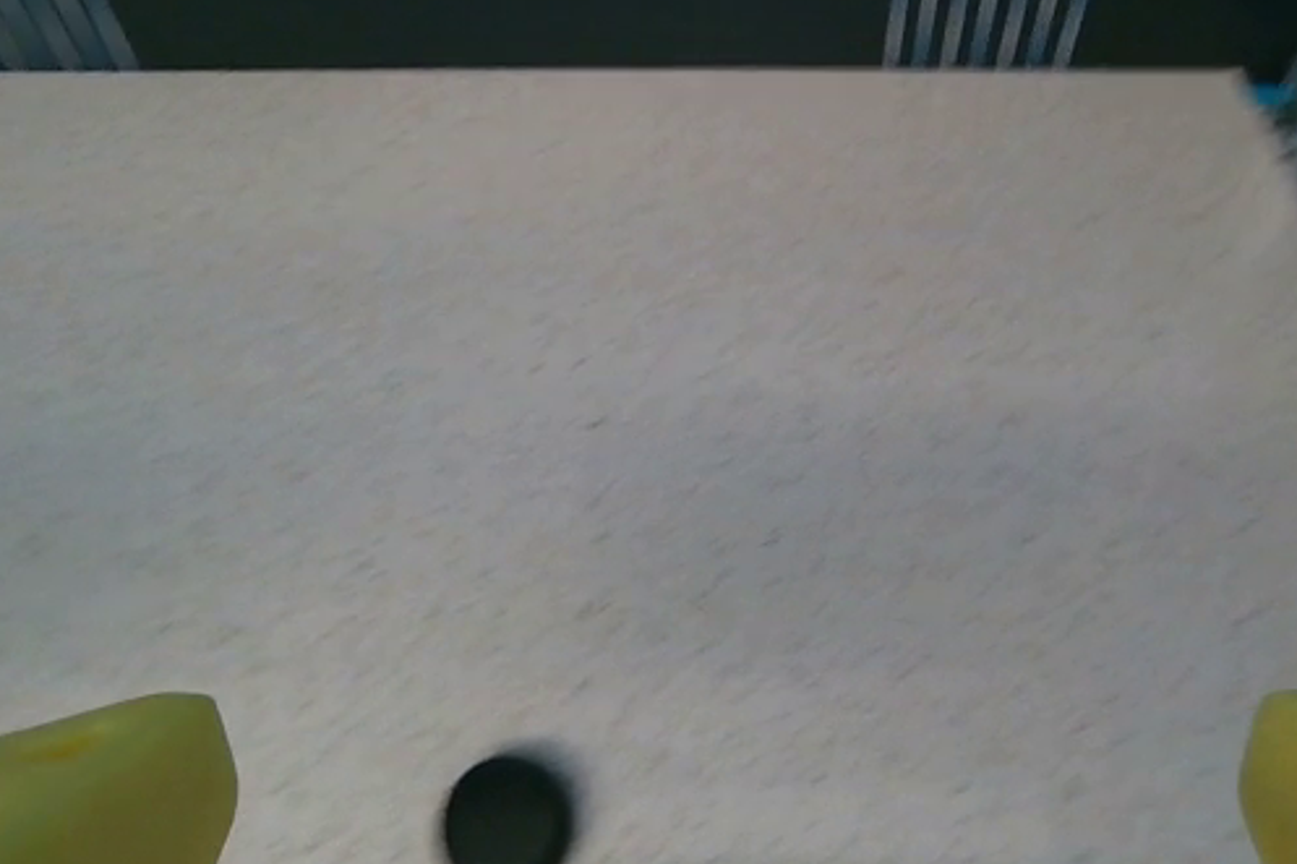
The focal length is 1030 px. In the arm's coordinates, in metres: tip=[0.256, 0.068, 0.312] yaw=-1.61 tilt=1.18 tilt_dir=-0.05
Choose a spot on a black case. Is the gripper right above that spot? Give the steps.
Black case: at (510, 820)
Going straight down, the gripper lands: below the image
Error right in the image ≈ -0.074 m
Error up in the image ≈ 0.080 m
Image right, in the arm's axes = (cos(yaw), sin(yaw)) = (cos(-1.61), sin(-1.61)) = (-0.039, -0.999)
Image up, in the arm's axes = (-sin(yaw), cos(yaw)) = (0.999, -0.039)
Move = error right × image right + error up × image up = -0.074 × (-0.039, -0.999) + 0.080 × (0.999, -0.039) = (0.083, 0.071) m
New position = tip + move = (0.256, 0.068) + (0.083, 0.071) = (0.339, 0.139) m
Length of the move = √(0.083² + 0.071²) = 0.109 m
Lined up (within 0.02 m)? 0.109 ≥ 0.02, so no
